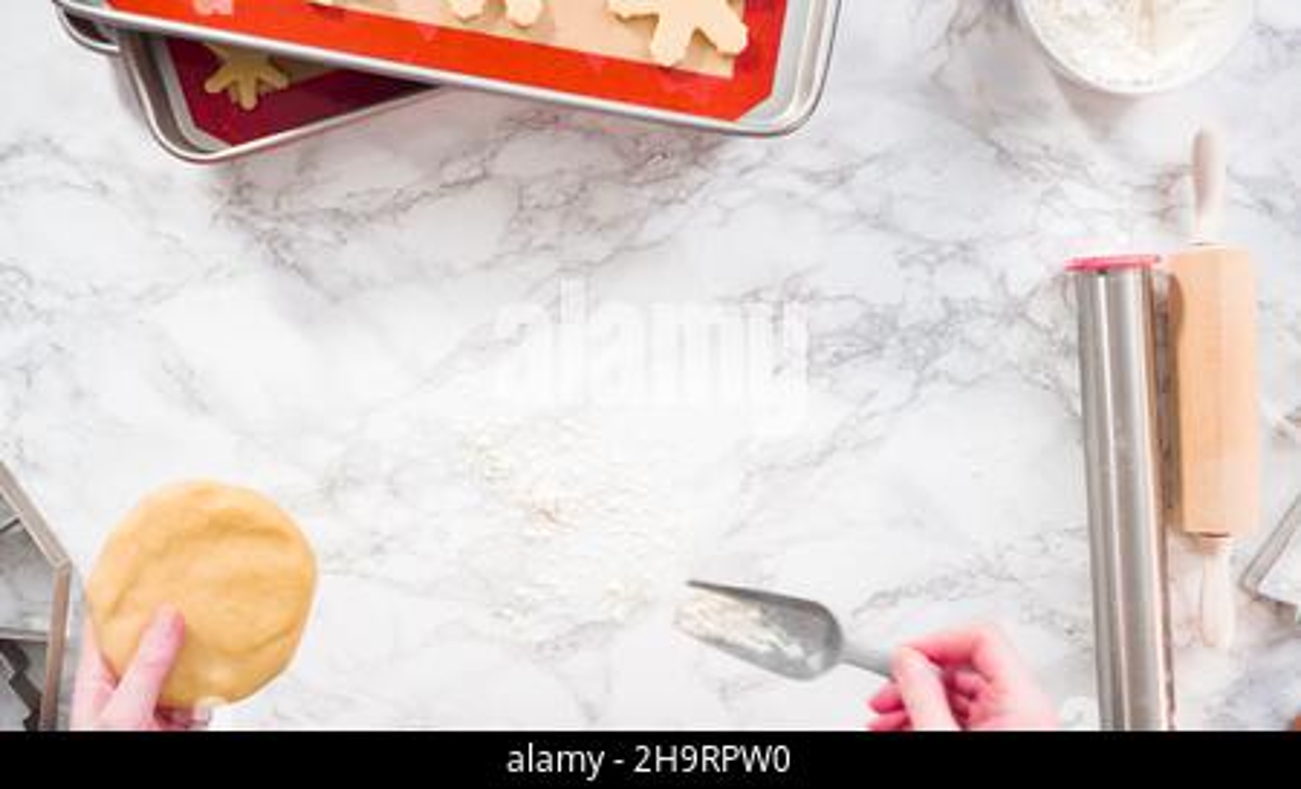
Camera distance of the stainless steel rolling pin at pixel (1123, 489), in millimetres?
948
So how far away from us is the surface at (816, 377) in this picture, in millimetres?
981
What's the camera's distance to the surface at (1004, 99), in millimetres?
972
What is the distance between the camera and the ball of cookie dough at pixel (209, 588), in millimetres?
959
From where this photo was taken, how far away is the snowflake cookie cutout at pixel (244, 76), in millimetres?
923
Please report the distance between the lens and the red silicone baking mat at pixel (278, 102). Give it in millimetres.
935
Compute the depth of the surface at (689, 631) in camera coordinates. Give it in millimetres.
982
